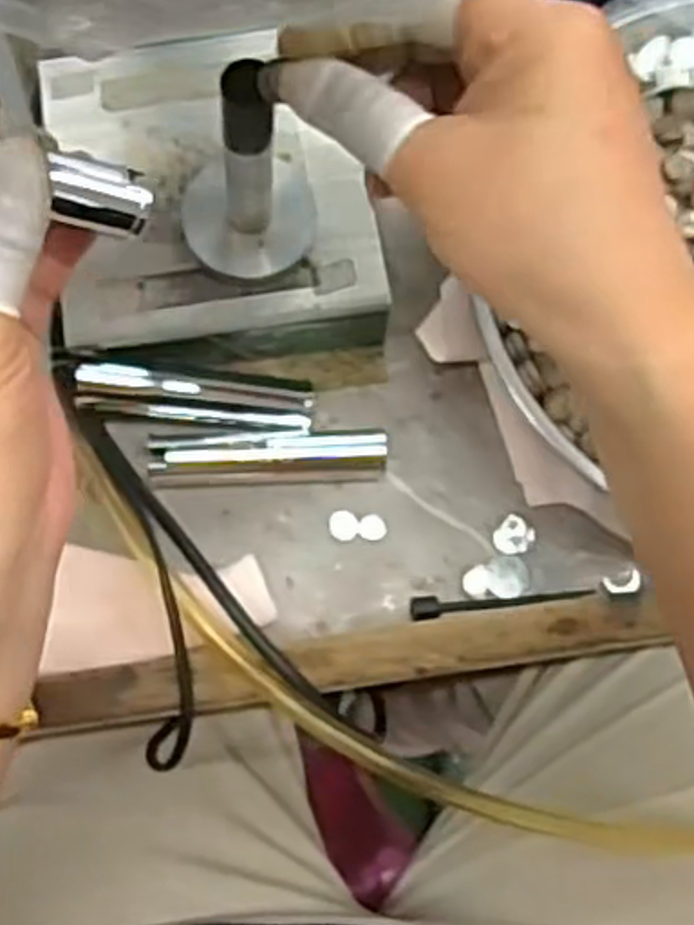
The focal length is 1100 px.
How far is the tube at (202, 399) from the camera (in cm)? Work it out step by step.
Opposite edges: (64, 386), (313, 411)
True size ≈ 9.7 cm
Size in the image = √((313 − 64)² + (411 − 386)²) = 250 px
Depth = focal length × true size / size in the image = 1100 × 9.7 / 250 = 42.7 cm
